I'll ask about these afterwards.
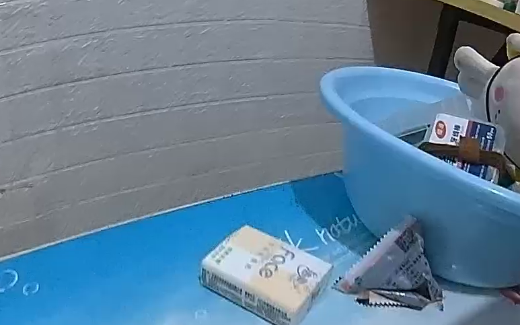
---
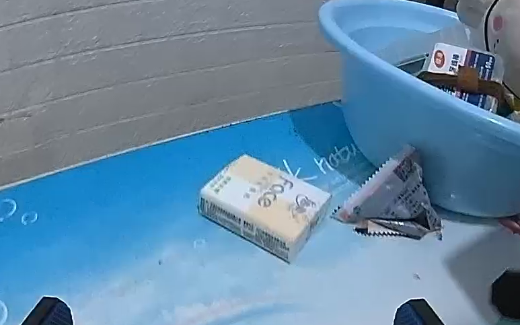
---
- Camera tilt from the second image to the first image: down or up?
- Up.
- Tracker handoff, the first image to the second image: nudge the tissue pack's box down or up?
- Up.
